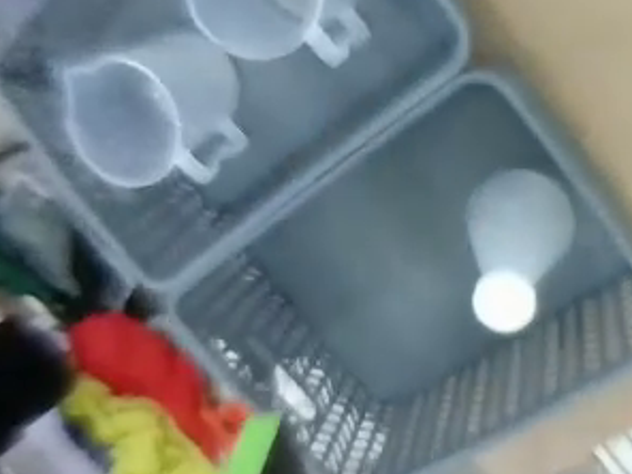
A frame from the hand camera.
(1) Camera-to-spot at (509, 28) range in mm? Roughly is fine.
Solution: ~538 millimeters
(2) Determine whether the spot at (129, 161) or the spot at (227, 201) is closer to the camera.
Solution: the spot at (129, 161)
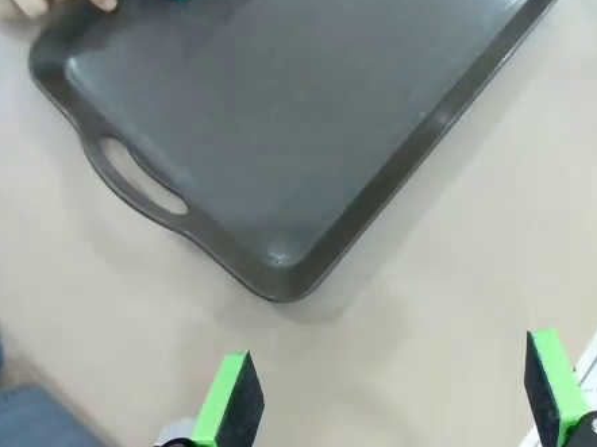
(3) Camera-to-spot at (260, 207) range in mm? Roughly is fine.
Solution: ~354 millimeters
